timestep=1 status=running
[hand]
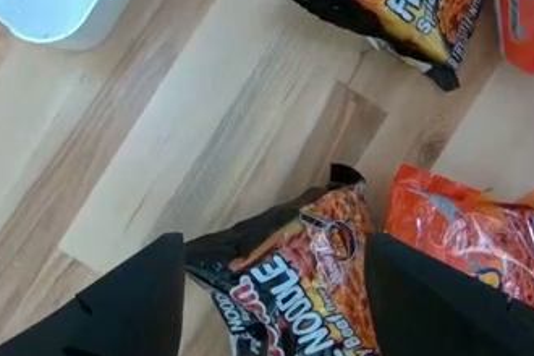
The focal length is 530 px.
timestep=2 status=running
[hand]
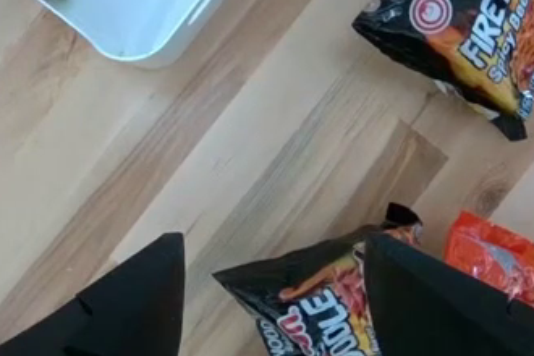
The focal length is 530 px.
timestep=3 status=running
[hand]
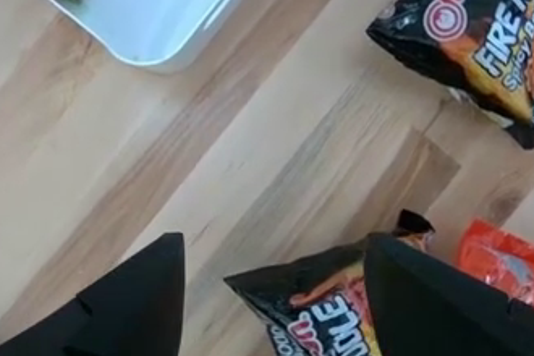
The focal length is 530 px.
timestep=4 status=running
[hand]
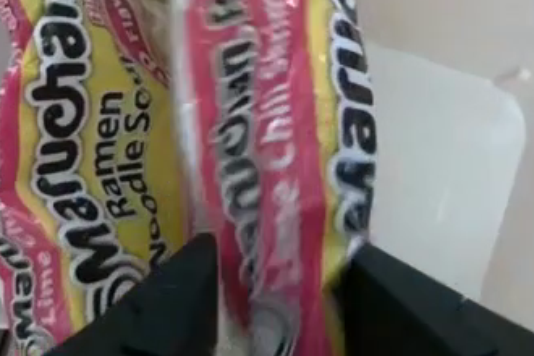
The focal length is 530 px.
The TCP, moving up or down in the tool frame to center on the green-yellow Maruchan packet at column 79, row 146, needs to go 15 mm up.
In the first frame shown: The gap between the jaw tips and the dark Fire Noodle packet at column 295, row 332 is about 190 mm.
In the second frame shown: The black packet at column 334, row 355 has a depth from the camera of 279 mm.
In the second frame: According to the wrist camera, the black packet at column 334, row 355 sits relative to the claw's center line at 134 mm down.
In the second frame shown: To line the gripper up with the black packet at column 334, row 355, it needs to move 47 mm to the right.
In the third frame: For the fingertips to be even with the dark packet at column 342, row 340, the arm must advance 132 mm.
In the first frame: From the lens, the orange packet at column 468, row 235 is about 291 mm away.
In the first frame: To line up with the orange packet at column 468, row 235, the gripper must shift right.
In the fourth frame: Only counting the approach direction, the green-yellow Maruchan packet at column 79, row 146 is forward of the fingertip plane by 30 mm.
